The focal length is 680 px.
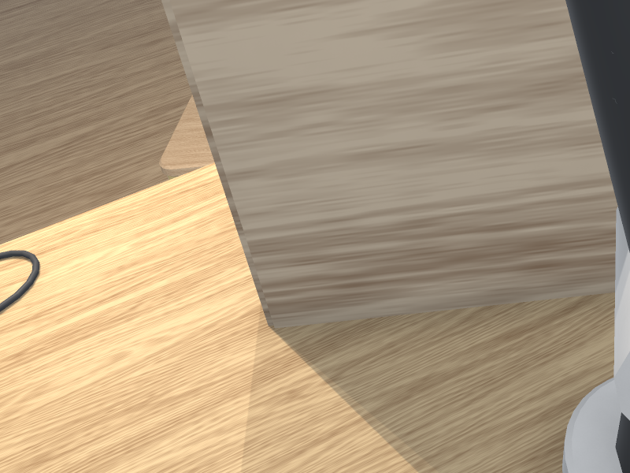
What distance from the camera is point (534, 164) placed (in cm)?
46.5

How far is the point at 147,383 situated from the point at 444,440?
0.243m

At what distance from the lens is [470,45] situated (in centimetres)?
41.1

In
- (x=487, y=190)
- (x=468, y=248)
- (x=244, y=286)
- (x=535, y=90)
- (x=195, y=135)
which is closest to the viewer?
(x=535, y=90)

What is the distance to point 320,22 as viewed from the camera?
15.93 inches

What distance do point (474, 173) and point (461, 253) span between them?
0.073 metres

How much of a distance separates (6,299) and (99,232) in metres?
0.118

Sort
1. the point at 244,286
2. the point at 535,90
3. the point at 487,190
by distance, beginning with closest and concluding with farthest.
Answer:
the point at 535,90 → the point at 487,190 → the point at 244,286

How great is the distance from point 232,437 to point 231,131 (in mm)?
222

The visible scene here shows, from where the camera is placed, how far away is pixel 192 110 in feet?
5.387

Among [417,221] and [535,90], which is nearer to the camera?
[535,90]

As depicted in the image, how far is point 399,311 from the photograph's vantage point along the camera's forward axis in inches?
22.07

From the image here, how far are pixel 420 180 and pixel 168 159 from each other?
1092mm

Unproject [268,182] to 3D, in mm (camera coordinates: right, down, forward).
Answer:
(-33, -38, 480)

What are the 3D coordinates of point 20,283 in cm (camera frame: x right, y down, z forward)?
(-29.8, 4.7, 68.9)

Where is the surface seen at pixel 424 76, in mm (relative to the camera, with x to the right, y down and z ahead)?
(68, -100, 425)

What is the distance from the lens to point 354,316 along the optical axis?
56.6cm

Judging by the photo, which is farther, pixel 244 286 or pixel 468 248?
pixel 244 286

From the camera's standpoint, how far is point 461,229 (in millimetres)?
503

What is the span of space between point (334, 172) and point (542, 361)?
0.208m

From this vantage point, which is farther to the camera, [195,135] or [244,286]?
[195,135]

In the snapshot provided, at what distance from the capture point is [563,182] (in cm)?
47.4

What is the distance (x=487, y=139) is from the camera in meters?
0.453
